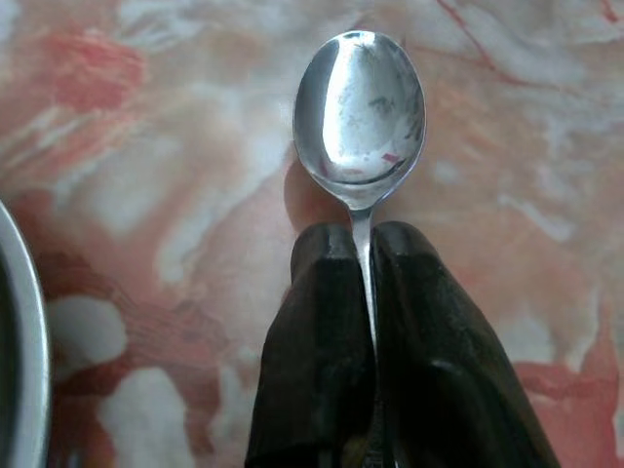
estimated 3D distance, the spot at (528, 198) to the spot at (56, 18) - 21cm.
estimated 3D distance, the spot at (150, 378) to the metal spoon at (358, 107) - 10cm.
estimated 3D distance, the spot at (458, 66) to the spot at (64, 73) - 17cm.
estimated 3D distance, the spot at (547, 137) to the spot at (107, 239) - 18cm.
the spot at (528, 198) distance to camera - 15cm.
the metal spoon at (358, 107) distance from viewpoint - 13cm.
the spot at (107, 239) camera distance - 13cm.
sensor-to-spot at (547, 137) distance - 17cm.
